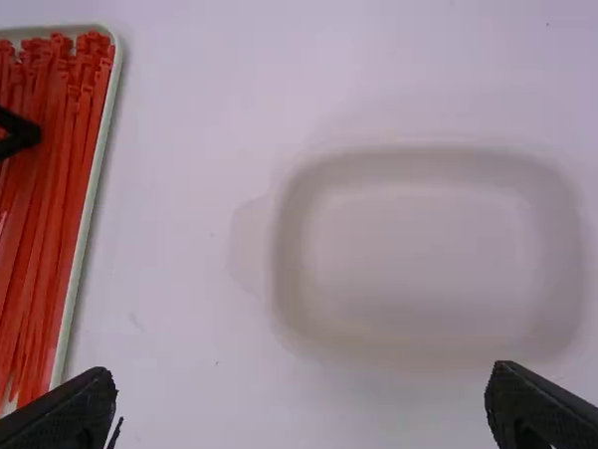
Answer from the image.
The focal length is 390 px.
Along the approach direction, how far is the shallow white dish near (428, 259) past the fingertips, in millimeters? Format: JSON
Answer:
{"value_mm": 167}
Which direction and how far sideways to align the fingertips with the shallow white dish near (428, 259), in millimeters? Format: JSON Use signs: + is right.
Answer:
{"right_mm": 87}
